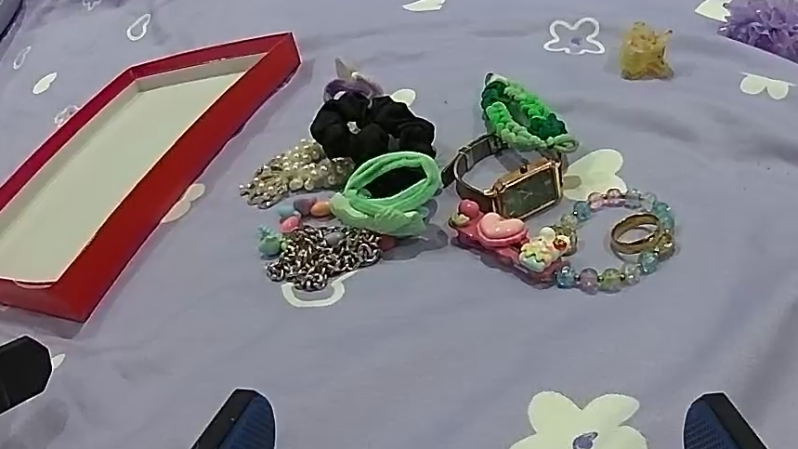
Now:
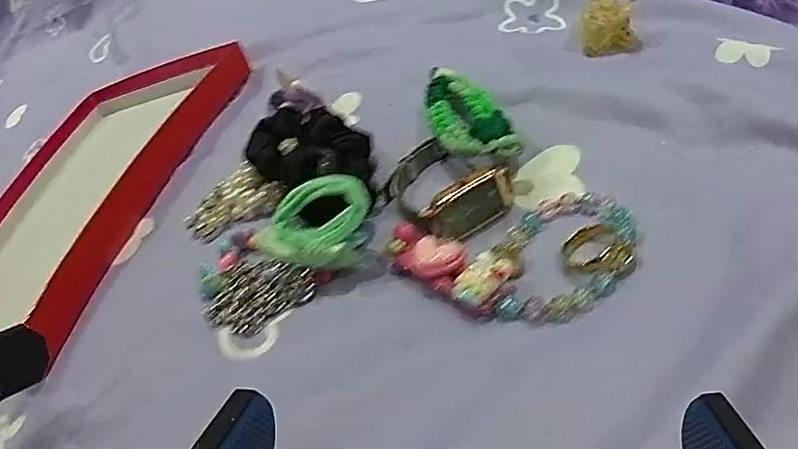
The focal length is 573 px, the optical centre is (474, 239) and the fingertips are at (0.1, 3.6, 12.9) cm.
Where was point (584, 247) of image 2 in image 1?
[630, 232]
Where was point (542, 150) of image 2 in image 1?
[587, 152]
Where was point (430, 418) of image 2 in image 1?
[499, 362]
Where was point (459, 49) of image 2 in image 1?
[506, 61]
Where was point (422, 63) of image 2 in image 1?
[475, 69]
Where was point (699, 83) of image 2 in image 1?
[725, 107]
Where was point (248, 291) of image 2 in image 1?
[312, 252]
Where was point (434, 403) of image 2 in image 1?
[502, 350]
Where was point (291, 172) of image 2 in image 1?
[359, 148]
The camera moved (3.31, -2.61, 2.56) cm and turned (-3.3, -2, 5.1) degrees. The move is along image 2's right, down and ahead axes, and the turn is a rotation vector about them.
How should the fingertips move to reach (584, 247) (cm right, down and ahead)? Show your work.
Match in image 1: (630, 232)
Lens distortion: small
Corrected for the turn = (630, 232) rotated by (3.3, 2, -5.1) degrees = (649, 184)
Parallax in x = 649 − 584 = 65 px
Pixels from centre = 649 − 474 = 175 px
Depth = (focal length × move right − pixels from centre × move ahead) / parallax = (573 × 3.31 − 175 × 2.56) / 65 = (1896.63 − 448) / 65 = 1448.63 / 65 = 22.3 cm
Right of the camera = (x − centre x) × depth / focal length = (584 − 474) × 22.3 / 573 = 4.3 cm
Down from the camera = (y − centre y) × depth / focal length = (247 − 239) × 22.3 / 573 = 0.3 cm
From the fingertips = (right, down, depth) − fingertips = (4.3, 0.3, 22.3) − (0.1, 3.6, 12.9) = (4.2, -3.3, 9.4) cm
Between the fingers? no
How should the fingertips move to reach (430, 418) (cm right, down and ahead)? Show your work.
Match in image 1: (499, 362)
Lens distortion: small
Corrected for the turn = (499, 362) rotated by (3.3, 2, -5.1) degrees = (528, 325)
Parallax in x = 528 − 430 = 98 px
Pixels from centre = 528 − 474 = 54 px
Depth = (focal length × move right − pixels from centre × move ahead) / parallax = (573 × 3.31 − 54 × 2.56) / 98 = (1896.63 − 138.24) / 98 = 1758.39 / 98 = 17.9 cm
Right of the camera ≈ -1.4 cm
Down from the camera ≈ 5.8 cm
From the fingertips = (right, down, depth) − fingertips = (-1.4, 5.8, 17.9) − (0.1, 3.6, 12.9) = (-1.5, 2.2, 5.0) cm
Between the fingers? no
